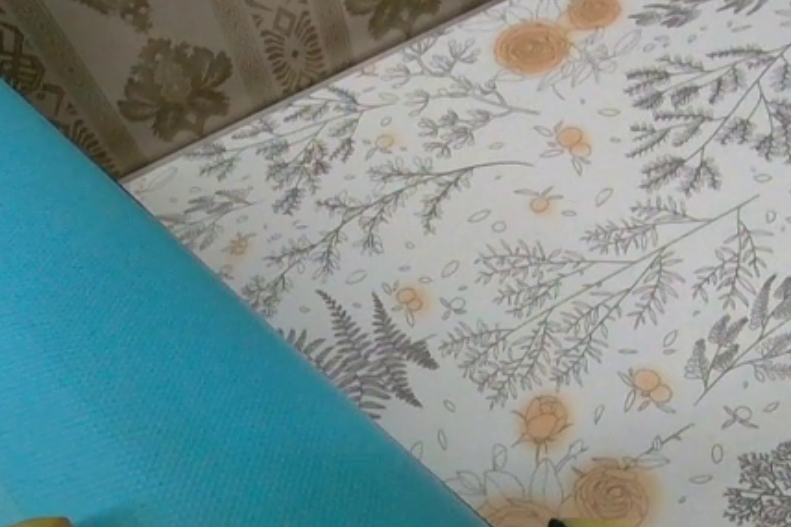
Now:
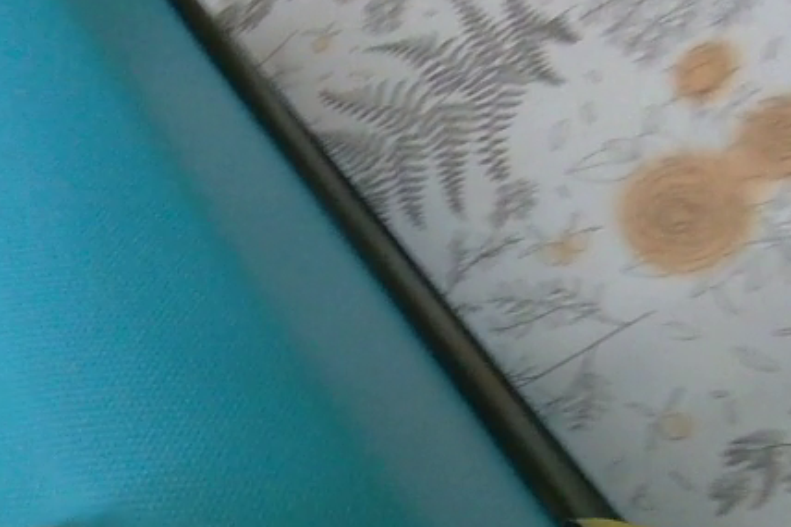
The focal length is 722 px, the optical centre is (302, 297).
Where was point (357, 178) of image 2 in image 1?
hidden
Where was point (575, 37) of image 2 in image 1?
[434, 364]
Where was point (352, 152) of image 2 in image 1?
hidden
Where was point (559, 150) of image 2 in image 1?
hidden
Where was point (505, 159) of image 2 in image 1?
hidden
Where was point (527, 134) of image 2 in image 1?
hidden
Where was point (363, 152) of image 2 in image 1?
hidden
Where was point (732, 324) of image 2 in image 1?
out of view
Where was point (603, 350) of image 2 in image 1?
out of view
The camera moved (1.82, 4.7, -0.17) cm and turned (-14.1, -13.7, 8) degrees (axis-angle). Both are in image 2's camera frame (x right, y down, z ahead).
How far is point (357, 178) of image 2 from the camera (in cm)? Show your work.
Match in image 1: hidden, so can't triangulate
Depth by eye ≈ 33.4 cm
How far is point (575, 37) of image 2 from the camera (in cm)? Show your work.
Match in image 1: (434, 364)
Lens distortion: small
With the camera's turn undone = (434, 364) rotated by (14.1, 13.7, -8) degrees = (623, 149)
Parallax in y = 149 - 37 = 112 px
Pixels from centre = 149 - 297 = -148 px
Depth = (focal length × move down - pixels from centre × move ahead) / parallax = (722 × 4.7 - (-148) × (-0.17)) / 112 = (3393.4 - 25.16) / 112 = 3368.24 / 112 = 30.1 cm
